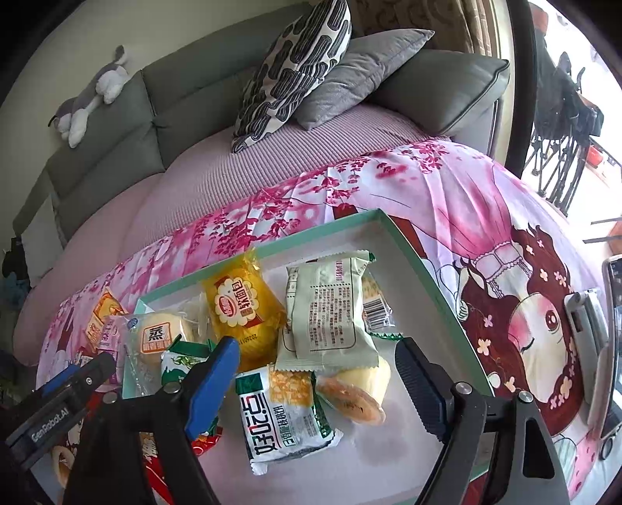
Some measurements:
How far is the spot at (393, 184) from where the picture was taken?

about 28.1 cm

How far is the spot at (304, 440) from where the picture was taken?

about 11.8 cm

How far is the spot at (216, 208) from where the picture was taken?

about 36.2 cm

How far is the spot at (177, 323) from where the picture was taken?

about 17.5 cm

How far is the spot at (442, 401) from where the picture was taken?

about 6.4 cm

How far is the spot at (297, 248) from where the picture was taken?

about 23.1 cm

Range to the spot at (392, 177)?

about 28.8 cm

